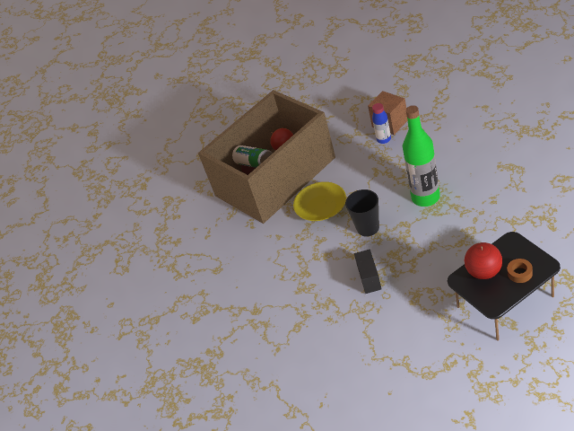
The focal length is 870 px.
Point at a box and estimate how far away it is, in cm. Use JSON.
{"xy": [368, 271], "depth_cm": 208.6}
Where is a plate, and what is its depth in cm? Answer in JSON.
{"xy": [319, 201], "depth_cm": 235.7}
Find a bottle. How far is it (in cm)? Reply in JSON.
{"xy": [420, 162], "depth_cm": 214.9}
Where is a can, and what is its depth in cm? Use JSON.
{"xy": [250, 155], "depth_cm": 233.4}
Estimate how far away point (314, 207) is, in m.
2.35
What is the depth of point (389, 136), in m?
2.46
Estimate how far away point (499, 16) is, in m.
2.75
